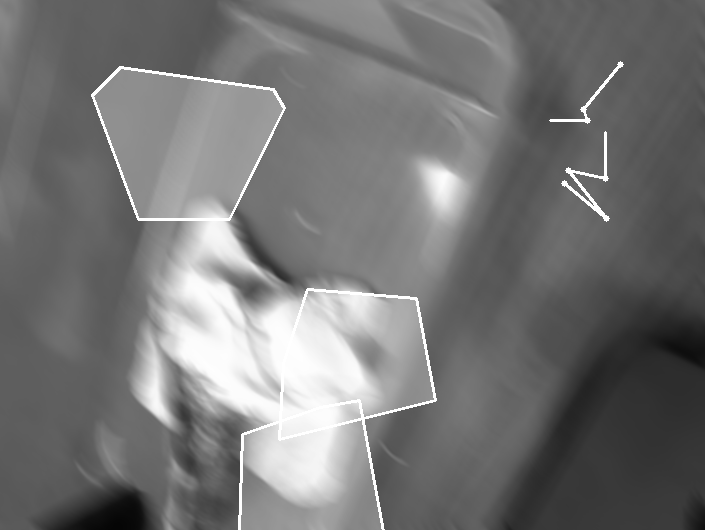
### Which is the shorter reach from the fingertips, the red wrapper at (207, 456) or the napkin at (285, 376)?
The napkin

